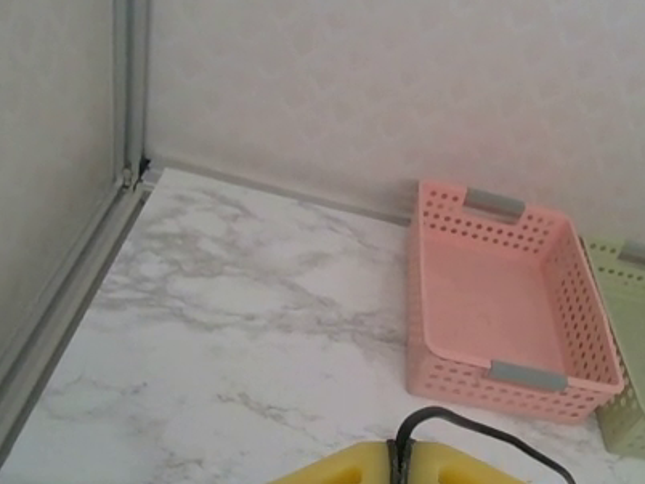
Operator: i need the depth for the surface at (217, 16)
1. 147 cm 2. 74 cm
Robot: 2. 74 cm
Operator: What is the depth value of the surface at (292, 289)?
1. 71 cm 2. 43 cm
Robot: 1. 71 cm
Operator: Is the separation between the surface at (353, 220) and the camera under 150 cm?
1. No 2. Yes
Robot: 2. Yes
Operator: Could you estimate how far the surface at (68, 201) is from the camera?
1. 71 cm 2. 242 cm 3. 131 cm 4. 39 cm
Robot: 1. 71 cm
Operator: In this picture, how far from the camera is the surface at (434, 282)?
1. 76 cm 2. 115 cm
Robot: 1. 76 cm
